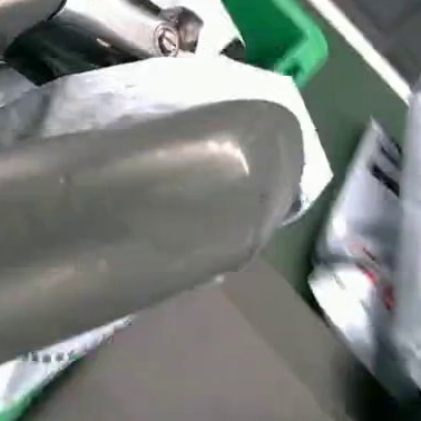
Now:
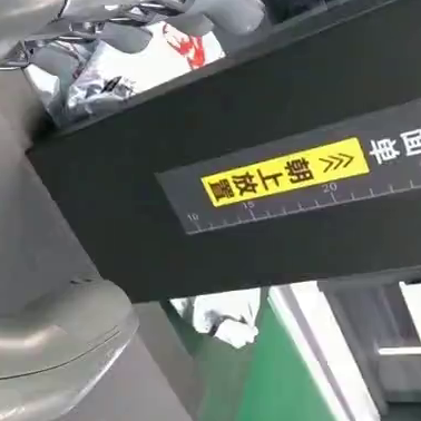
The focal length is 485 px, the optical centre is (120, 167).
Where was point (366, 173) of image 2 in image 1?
out of view
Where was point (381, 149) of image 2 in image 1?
out of view
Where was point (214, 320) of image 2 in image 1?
out of view
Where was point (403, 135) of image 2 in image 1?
out of view
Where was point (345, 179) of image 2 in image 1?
out of view
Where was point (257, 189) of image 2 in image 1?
out of view
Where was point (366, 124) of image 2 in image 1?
out of view
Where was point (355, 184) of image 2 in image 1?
out of view
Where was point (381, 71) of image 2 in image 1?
out of view
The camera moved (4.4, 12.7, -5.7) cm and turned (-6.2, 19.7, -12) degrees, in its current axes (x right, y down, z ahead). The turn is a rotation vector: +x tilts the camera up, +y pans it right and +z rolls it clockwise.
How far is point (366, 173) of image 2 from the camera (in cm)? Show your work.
Match in image 1: out of view, so can't triangulate
Estimated depth ≈ 23.6 cm
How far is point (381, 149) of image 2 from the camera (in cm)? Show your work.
Match in image 1: out of view, so can't triangulate
Estimated depth ≈ 22.8 cm
